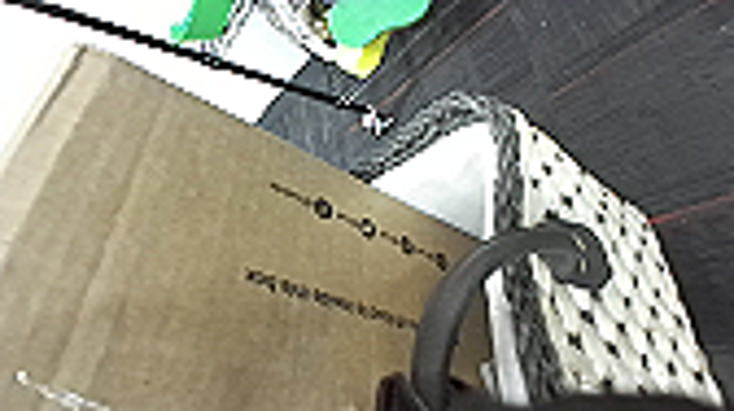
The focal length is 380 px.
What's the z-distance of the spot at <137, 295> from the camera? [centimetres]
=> About 12.8 centimetres
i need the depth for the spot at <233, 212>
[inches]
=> About 6.3 inches
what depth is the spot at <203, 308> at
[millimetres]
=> About 138 millimetres
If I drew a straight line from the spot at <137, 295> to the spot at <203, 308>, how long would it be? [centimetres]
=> About 2.2 centimetres
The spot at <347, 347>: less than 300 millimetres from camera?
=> Yes
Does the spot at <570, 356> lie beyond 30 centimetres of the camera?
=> No
